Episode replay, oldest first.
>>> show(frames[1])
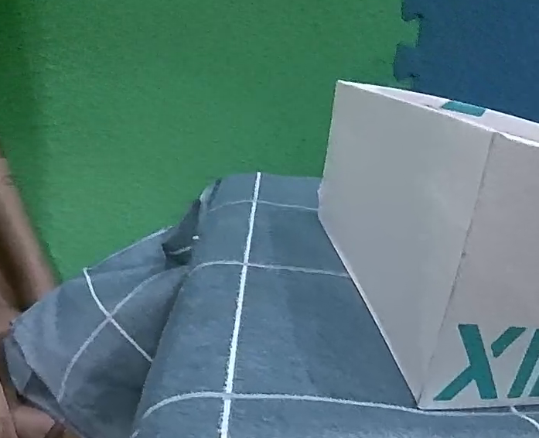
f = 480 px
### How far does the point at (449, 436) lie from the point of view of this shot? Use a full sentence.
Judging by eye, the point at (449, 436) is 15.4 cm from the camera.

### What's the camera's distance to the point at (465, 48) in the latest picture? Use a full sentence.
The point at (465, 48) in the latest picture appears at a camera distance of 50.3 cm.

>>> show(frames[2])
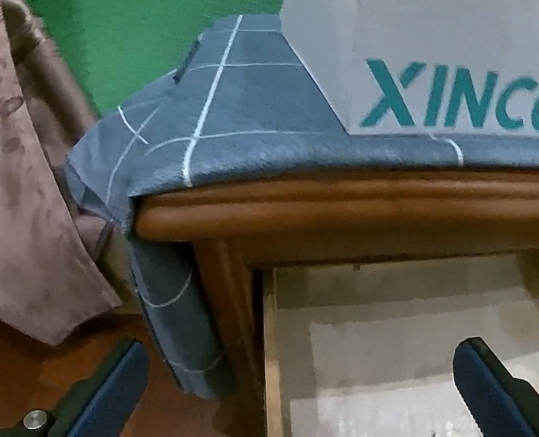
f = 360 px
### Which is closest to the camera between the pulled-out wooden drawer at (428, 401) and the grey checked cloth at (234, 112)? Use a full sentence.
Of the two, the pulled-out wooden drawer at (428, 401) and the grey checked cloth at (234, 112), the one nearest the camera is the grey checked cloth.

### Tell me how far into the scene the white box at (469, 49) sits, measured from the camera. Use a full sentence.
From the viewpoint of this photo, the white box at (469, 49) is 14.8 cm away.

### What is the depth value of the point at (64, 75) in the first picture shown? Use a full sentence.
The distance from the camera to the point at (64, 75) in the first picture shown is 56.0 cm.

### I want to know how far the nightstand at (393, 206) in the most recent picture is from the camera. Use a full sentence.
The estimated depth of the nightstand at (393, 206) in the most recent picture from the camera is 16.0 cm.

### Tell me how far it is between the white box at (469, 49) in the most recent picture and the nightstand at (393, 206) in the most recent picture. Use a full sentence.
The straight-line distance between the white box at (469, 49) in the most recent picture and the nightstand at (393, 206) in the most recent picture is 9.3 cm.

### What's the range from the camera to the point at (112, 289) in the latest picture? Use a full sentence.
The point at (112, 289) in the latest picture appears at a camera distance of 56.2 cm.

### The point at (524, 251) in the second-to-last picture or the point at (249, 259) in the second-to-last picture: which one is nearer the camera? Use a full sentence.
Between the point at (249, 259) in the second-to-last picture and the point at (524, 251) in the second-to-last picture, the nearer to the camera turns out to be the point at (524, 251) in the second-to-last picture.

